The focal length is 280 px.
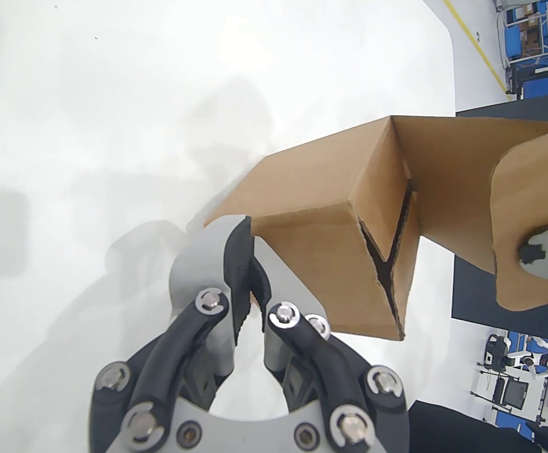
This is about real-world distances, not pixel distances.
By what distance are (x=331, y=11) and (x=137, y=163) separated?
0.23m

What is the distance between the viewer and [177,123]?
5.96 inches

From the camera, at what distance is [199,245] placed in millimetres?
95

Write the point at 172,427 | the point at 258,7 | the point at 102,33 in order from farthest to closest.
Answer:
the point at 258,7
the point at 102,33
the point at 172,427

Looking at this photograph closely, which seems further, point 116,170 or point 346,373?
point 116,170

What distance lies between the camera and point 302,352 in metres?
0.08

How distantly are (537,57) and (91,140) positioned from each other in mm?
7586

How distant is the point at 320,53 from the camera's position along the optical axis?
0.24 metres

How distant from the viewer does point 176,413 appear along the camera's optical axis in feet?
0.19

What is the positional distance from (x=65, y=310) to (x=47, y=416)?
4.8 centimetres

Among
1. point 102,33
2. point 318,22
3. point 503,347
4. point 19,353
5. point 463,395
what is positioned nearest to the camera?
point 19,353

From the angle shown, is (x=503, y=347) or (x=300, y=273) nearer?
(x=300, y=273)

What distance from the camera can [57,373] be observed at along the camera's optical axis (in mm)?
108

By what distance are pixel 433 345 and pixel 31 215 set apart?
1.893 feet

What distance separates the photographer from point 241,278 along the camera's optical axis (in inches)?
4.10

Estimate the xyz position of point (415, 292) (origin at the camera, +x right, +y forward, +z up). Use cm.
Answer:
(20.3, 40.9, -9.4)

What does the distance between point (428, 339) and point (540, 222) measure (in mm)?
442

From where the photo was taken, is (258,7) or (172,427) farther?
(258,7)

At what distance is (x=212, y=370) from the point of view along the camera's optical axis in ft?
0.28

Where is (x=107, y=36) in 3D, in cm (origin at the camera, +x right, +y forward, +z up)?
(-7.9, 12.5, 9.0)

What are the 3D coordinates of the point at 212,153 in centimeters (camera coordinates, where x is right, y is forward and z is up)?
(-3.7, 16.8, 4.4)

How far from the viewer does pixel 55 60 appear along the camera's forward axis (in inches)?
4.32

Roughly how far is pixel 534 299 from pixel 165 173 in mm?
180
